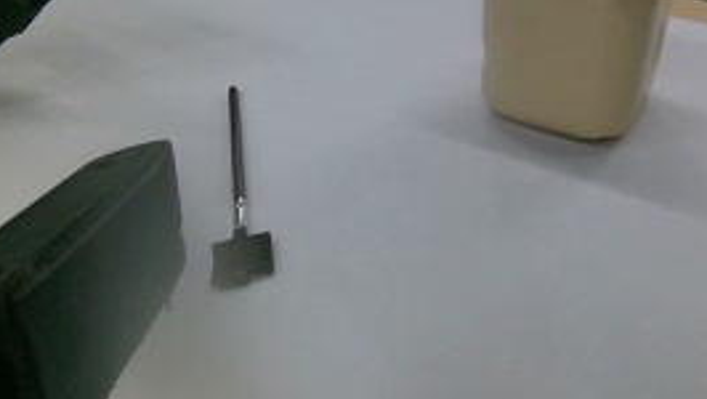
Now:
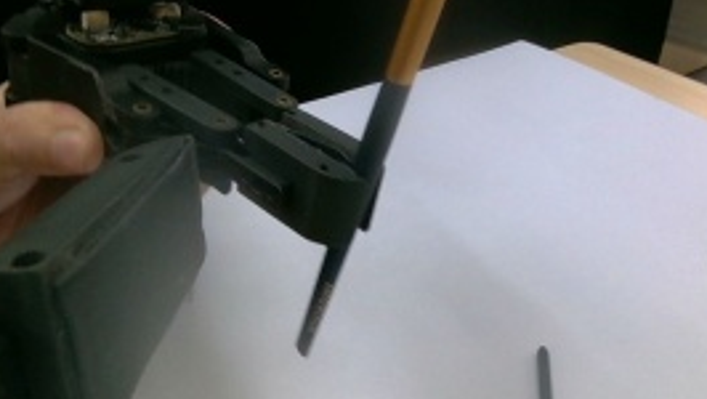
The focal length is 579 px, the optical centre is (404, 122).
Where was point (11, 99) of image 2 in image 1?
moved
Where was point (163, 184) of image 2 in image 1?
on the gripper
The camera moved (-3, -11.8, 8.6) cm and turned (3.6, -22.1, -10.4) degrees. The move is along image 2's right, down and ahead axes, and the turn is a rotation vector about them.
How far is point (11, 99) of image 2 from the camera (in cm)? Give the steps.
In image 1: it moved, so can't triangulate
Depth ≈ 18.2 cm
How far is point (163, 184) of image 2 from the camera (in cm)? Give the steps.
In image 1: it moves with the camera, so can't triangulate
Depth ≈ 7.7 cm
